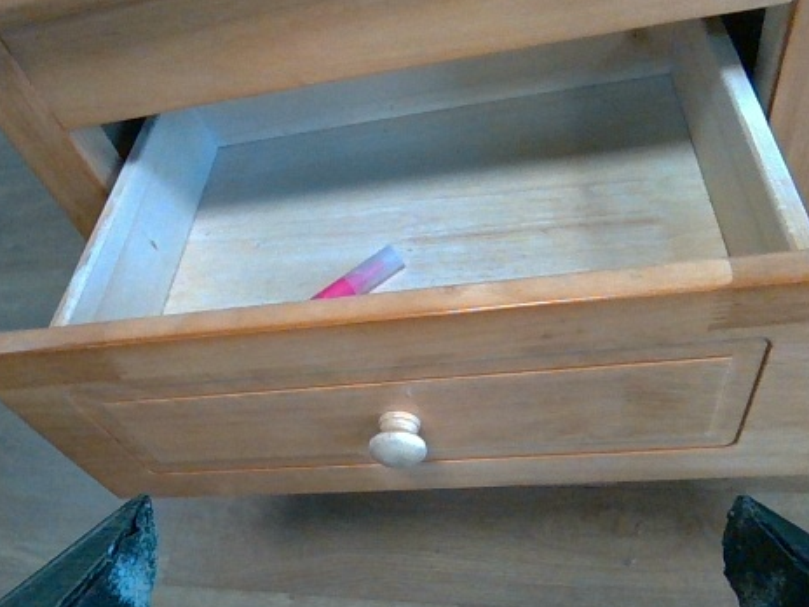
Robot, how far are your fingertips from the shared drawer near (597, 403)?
About 20.3 cm
